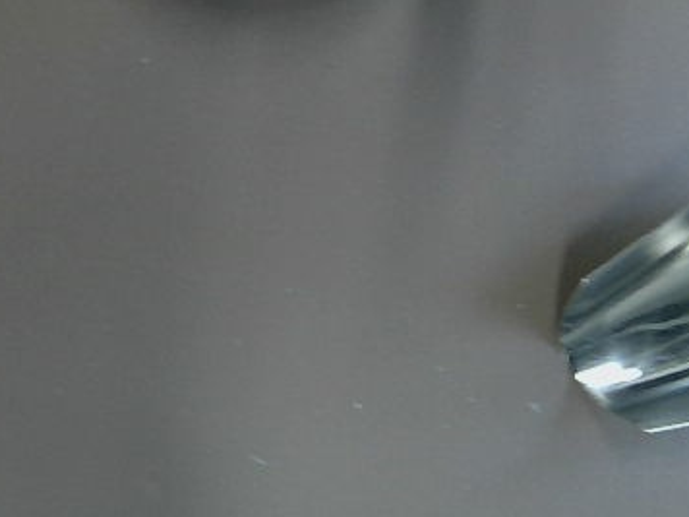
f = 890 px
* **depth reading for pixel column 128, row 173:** 37.0 centimetres
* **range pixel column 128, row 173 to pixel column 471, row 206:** 14.6 centimetres
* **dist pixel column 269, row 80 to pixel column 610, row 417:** 20.5 centimetres
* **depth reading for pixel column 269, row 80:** 37.6 centimetres
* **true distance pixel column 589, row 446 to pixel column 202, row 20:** 24.5 centimetres
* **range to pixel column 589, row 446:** 38.8 centimetres
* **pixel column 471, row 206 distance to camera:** 38.4 centimetres
